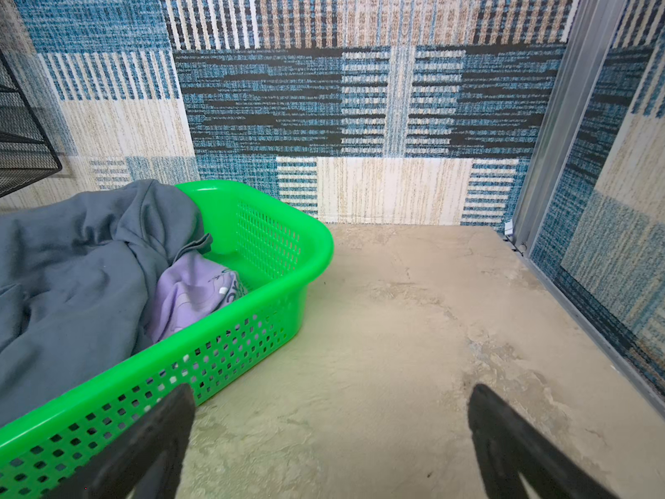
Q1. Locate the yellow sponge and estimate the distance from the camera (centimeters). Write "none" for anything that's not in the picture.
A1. none

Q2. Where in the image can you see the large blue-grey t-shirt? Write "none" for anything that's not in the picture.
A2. (46, 280)

